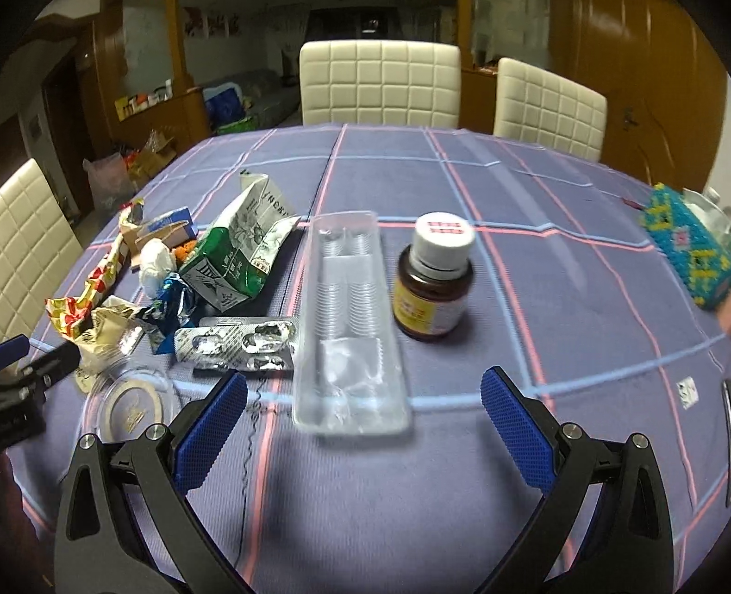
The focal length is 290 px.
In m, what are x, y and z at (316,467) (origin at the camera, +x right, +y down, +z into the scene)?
(-0.024, 0.085, 0.122)

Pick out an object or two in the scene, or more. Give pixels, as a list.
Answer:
- clear plastic tray (348,321)

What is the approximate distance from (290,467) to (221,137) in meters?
0.657

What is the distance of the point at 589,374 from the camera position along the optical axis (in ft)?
0.485

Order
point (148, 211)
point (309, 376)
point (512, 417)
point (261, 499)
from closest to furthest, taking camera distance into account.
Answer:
point (512, 417)
point (261, 499)
point (309, 376)
point (148, 211)

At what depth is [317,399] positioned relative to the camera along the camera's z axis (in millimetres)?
148

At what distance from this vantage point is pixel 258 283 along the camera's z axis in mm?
181

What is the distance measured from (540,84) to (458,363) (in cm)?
79.4

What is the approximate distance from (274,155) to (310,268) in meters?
0.284

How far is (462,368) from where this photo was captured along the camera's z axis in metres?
0.159

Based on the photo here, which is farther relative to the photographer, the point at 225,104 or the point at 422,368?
the point at 225,104

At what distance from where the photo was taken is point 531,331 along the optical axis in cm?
17.5

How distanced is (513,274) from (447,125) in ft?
1.921

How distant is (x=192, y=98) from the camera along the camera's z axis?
1.481m

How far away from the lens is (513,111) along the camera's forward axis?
545 millimetres

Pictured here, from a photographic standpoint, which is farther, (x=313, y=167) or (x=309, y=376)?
(x=313, y=167)

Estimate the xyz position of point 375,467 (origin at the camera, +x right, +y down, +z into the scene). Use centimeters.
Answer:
(0.5, 8.4, 12.3)

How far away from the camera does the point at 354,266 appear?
218 millimetres
